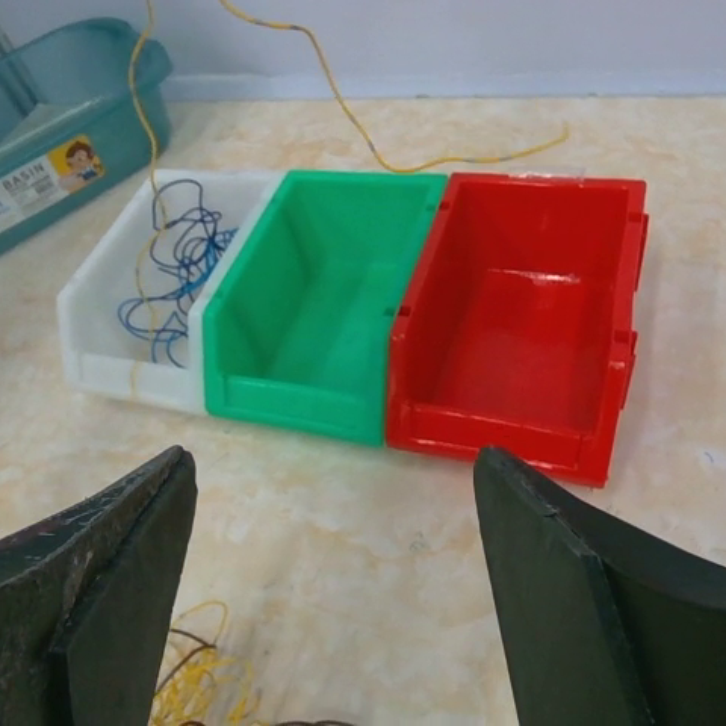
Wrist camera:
**Question:** What is the Euclidean distance from the gripper fingertips to the green plastic bin at column 303, row 309?
Options: 349 mm | 1613 mm | 163 mm | 751 mm
**Answer:** 349 mm

**Question:** Work out how far left or right the red plastic bin at column 511, row 339 is from the claw.
Options: 109 mm left | 109 mm right
**Answer:** 109 mm right

**Question:** My fingers vs the shallow white plastic bin at column 124, row 369: how far apart, left to right?
Options: 150 mm left | 150 mm right
**Answer:** 150 mm left

**Question:** how far do I still have to push forward to be even with the red plastic bin at column 511, row 339
Options: 214 mm | 319 mm
**Answer:** 214 mm

